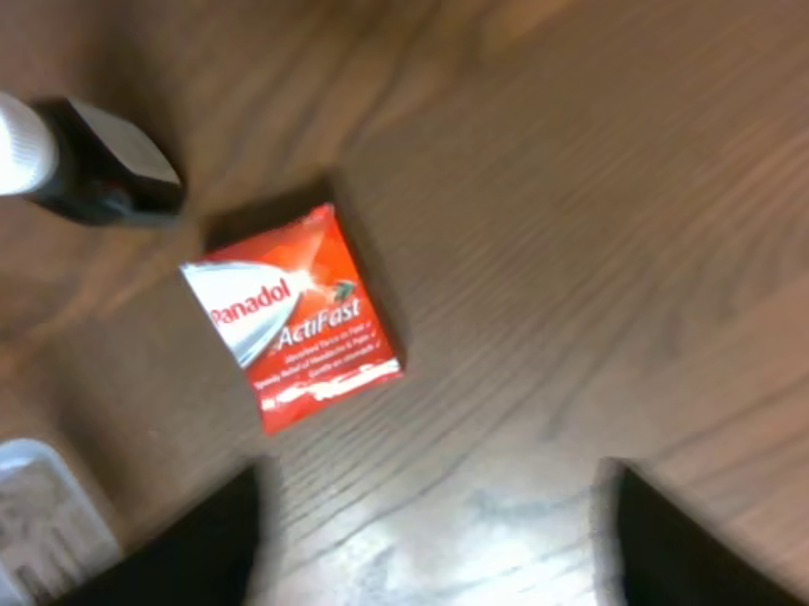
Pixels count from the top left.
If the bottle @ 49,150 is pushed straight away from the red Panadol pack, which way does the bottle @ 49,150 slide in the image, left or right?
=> left
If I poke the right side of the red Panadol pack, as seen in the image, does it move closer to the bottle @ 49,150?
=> yes
